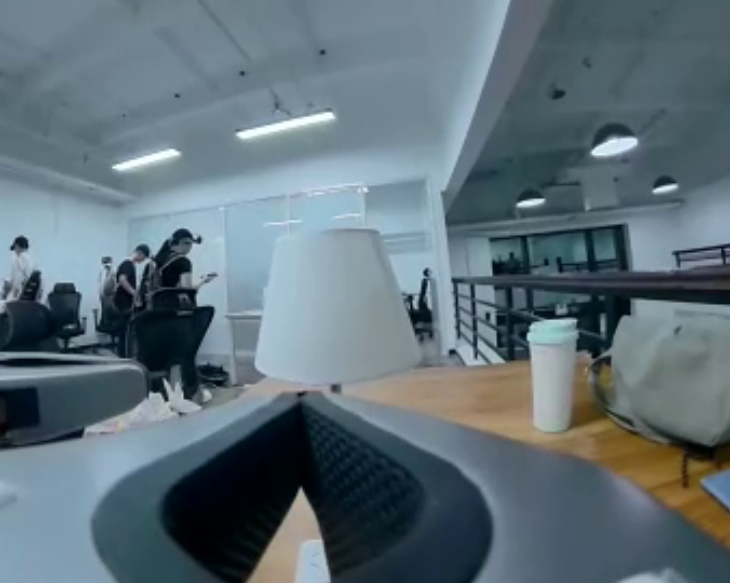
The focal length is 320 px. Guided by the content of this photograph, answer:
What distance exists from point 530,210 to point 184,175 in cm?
609.9

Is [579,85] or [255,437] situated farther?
[579,85]

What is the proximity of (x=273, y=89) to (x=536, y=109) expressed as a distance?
3.51m

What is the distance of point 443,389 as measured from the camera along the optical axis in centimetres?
84.4

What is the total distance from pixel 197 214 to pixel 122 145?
69.73 inches

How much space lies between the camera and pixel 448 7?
6.675ft

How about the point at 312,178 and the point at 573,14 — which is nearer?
the point at 573,14

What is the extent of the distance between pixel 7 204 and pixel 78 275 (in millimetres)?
1547

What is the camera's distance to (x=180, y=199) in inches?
178.58

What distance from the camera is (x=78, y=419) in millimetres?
119

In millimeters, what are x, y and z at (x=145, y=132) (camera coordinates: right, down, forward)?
(-3309, -2360, 3848)

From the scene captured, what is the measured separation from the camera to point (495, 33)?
1.32 metres

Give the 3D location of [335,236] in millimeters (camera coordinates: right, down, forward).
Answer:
(-32, -61, 360)

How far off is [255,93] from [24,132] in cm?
329.2

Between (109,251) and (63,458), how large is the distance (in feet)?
20.08

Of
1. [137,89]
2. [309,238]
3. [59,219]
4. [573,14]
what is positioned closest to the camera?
[309,238]

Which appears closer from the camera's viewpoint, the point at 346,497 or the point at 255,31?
the point at 346,497

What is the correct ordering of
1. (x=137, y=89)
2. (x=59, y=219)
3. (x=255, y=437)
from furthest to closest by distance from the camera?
(x=59, y=219) → (x=137, y=89) → (x=255, y=437)

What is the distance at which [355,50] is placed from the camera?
10.009 ft

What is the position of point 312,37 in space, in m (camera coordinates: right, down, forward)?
(-0.473, -2.663, 2.763)

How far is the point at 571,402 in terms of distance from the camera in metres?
0.55

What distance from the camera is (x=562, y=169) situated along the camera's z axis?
5.29 metres

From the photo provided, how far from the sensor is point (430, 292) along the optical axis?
208.37 inches
